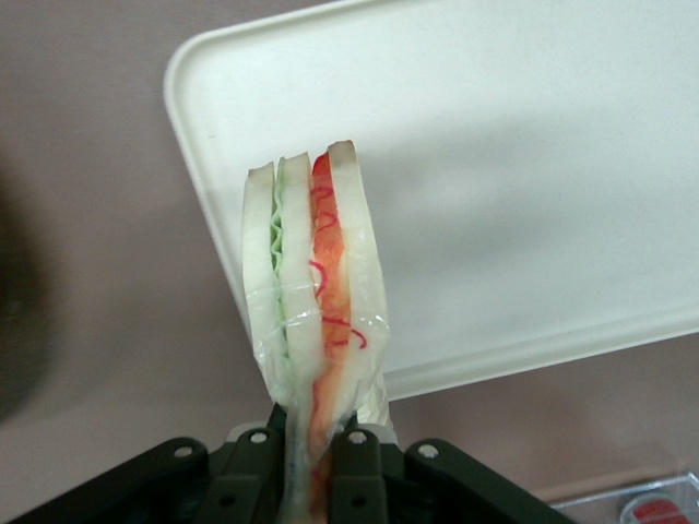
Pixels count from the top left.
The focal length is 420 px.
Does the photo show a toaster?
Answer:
Nope.
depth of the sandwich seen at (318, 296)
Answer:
14.0 centimeters.
